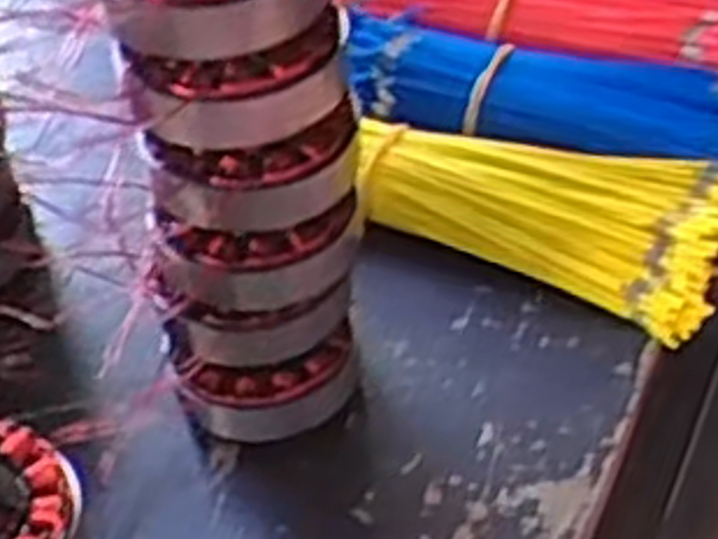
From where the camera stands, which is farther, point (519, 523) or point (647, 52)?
point (647, 52)

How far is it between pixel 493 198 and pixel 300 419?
0.503 feet

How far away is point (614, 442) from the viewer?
60.8cm

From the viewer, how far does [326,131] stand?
55.2 cm

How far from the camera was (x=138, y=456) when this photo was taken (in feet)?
2.037

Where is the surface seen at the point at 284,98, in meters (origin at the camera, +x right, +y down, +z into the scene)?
(-0.027, -0.063, 0.517)

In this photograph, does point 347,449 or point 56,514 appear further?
point 347,449

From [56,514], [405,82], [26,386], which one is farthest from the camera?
[405,82]

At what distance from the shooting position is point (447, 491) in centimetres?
59.8

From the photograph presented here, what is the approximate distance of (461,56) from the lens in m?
0.753

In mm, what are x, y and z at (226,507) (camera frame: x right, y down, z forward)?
(-57, 103, 600)

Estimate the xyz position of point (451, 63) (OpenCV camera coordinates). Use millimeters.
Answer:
(49, -108, 748)

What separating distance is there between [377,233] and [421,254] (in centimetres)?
2.5

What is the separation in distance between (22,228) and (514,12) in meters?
0.292

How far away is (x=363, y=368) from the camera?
2.135 ft

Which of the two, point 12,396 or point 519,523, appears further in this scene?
point 12,396

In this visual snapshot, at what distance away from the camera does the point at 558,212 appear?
0.676 metres

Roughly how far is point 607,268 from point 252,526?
0.681 feet

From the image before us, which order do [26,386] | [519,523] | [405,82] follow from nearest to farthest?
[519,523] → [26,386] → [405,82]

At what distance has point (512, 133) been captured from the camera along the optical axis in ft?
2.322

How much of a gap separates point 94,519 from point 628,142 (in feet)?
1.041

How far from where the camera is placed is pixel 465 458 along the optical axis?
1.996 feet

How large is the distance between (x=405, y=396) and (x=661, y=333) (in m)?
0.121
